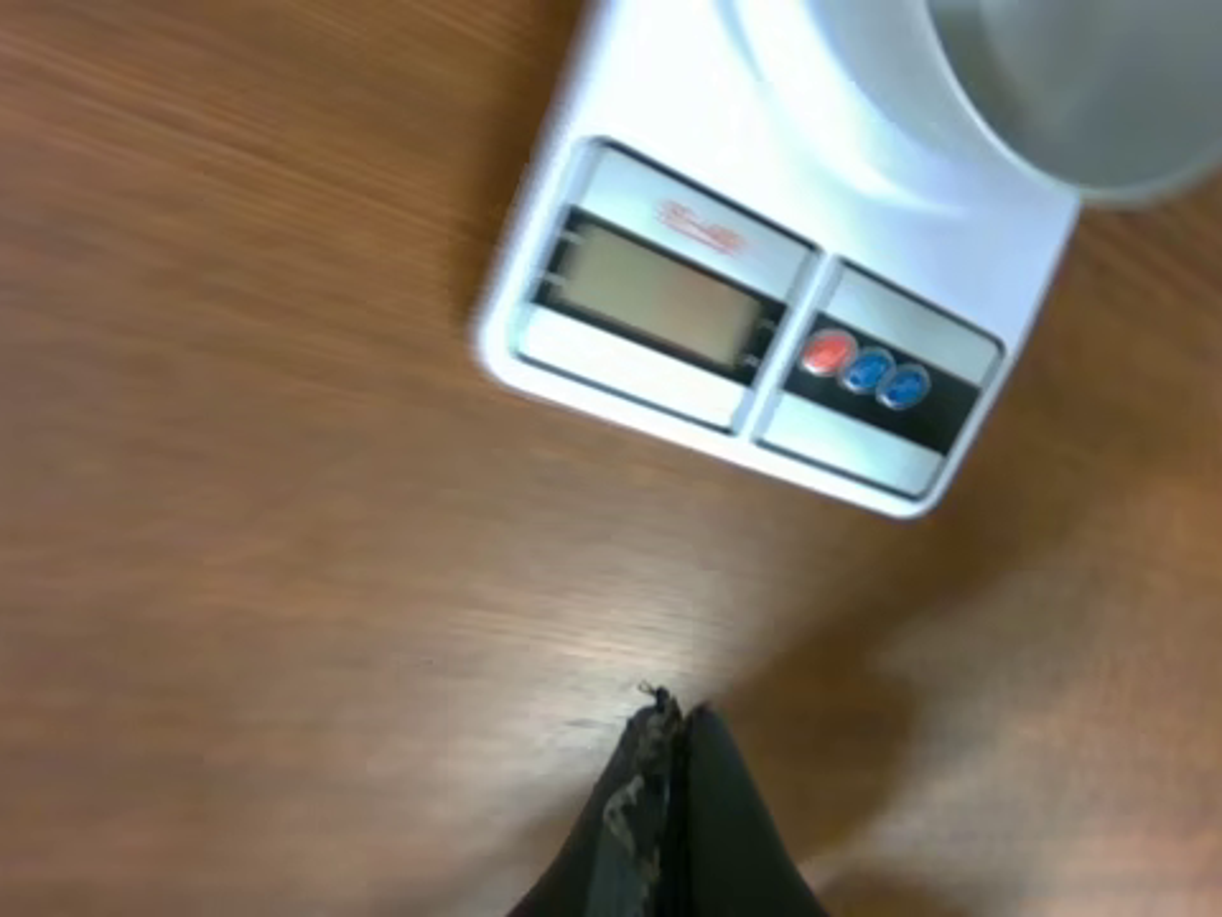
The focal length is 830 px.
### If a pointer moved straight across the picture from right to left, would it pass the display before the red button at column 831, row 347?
No

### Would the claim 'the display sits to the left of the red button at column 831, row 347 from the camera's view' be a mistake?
No

